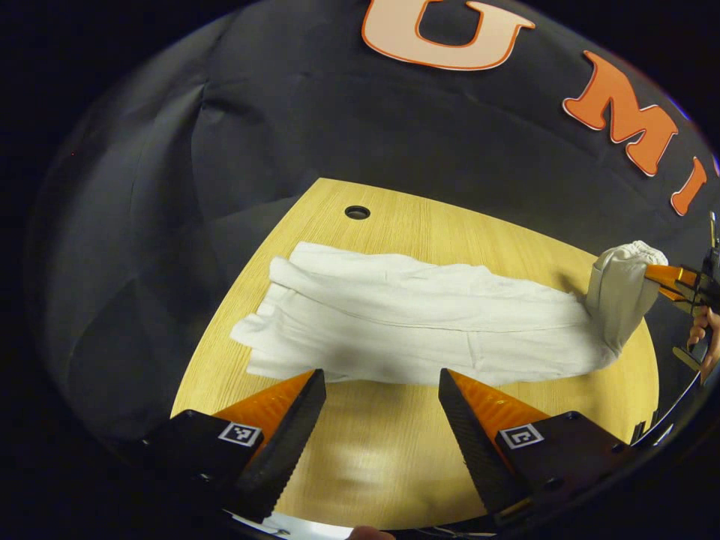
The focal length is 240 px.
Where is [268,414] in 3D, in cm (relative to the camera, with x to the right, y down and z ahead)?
(-4.5, 7.7, 8.9)

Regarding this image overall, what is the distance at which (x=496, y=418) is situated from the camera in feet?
0.257

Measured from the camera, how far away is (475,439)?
0.070 m

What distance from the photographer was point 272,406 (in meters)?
0.097

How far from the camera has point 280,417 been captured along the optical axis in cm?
8.8

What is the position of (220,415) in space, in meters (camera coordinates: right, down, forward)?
(-0.069, 0.077, 0.079)

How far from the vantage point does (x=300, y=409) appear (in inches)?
3.93

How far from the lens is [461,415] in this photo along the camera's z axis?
9.5 cm

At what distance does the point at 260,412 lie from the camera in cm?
9.0

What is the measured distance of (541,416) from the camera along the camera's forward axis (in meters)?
0.069

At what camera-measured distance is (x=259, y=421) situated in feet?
0.267
